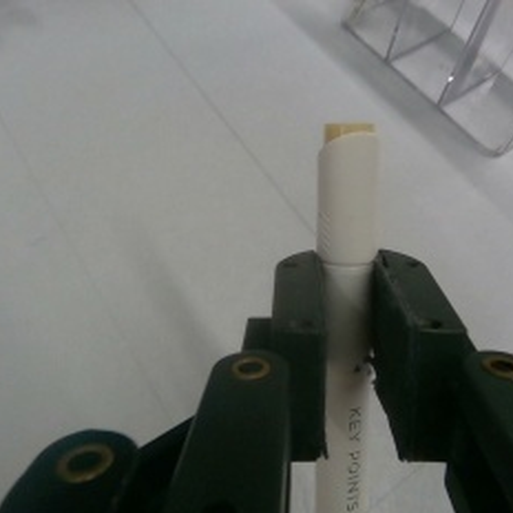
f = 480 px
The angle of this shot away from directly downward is 28°.
